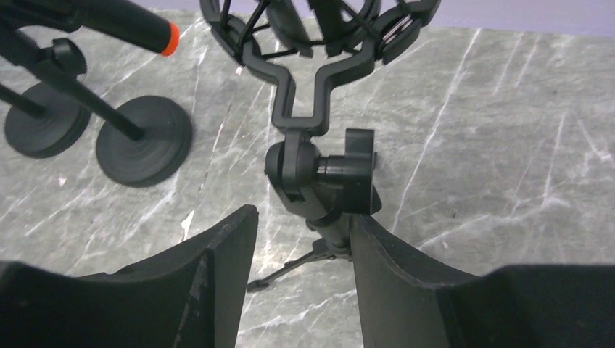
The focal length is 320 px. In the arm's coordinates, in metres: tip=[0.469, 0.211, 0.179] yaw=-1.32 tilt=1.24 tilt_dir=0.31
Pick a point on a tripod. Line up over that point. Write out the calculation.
Tripod: at (349, 199)
Where the gripper would land: (301, 212)
Error right in the picture ≈ 0.024 m
Error up in the picture ≈ 0.000 m
Picture right, in the arm's axes = (cos(yaw), sin(yaw)) = (cos(-1.32), sin(-1.32)) = (0.248, -0.969)
Picture up, in the arm's axes = (-sin(yaw), cos(yaw)) = (0.969, 0.248)
Move = error right × picture right + error up × picture up = 0.024 × (0.248, -0.969) + 0.000 × (0.969, 0.248) = (0.006, -0.023) m
New position = tip + move = (0.469, 0.211) + (0.006, -0.023) = (0.475, 0.188) m
Length of the move = √(0.006² + (-0.023)²) = 0.024 m
Lined up already (within 0.02 m)? 0.024 ≥ 0.02, so no
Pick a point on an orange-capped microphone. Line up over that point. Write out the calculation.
Orange-capped microphone: at (116, 17)
Where the gripper would land: (301, 212)
Error right in the picture ≈ -0.154 m
Error up in the picture ≈ 0.164 m
Picture right, in the arm's axes = (cos(yaw), sin(yaw)) = (cos(-1.32), sin(-1.32)) = (0.248, -0.969)
Picture up, in the arm's axes = (-sin(yaw), cos(yaw)) = (0.969, 0.248)
Move = error right × picture right + error up × picture up = -0.154 × (0.248, -0.969) + 0.164 × (0.969, 0.248) = (0.121, 0.190) m
New position = tip + move = (0.469, 0.211) + (0.121, 0.190) = (0.590, 0.401) m
Length of the move = √(0.121² + 0.190²) = 0.225 m
Lined up already (within 0.02 m)? 0.225 ≥ 0.02, so no
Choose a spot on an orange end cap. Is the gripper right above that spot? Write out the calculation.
Orange end cap: at (173, 43)
Where the gripper would land: (301, 212)
Error right in the picture ≈ -0.137 m
Error up in the picture ≈ 0.180 m
Picture right, in the arm's axes = (cos(yaw), sin(yaw)) = (cos(-1.32), sin(-1.32)) = (0.248, -0.969)
Picture up, in the arm's axes = (-sin(yaw), cos(yaw)) = (0.969, 0.248)
Move = error right × picture right + error up × picture up = -0.137 × (0.248, -0.969) + 0.180 × (0.969, 0.248) = (0.140, 0.177) m
New position = tip + move = (0.469, 0.211) + (0.140, 0.177) = (0.609, 0.388) m
Length of the move = √(0.140² + 0.177²) = 0.226 m
Lined up (within 0.02 m)? 0.226 ≥ 0.02, so no
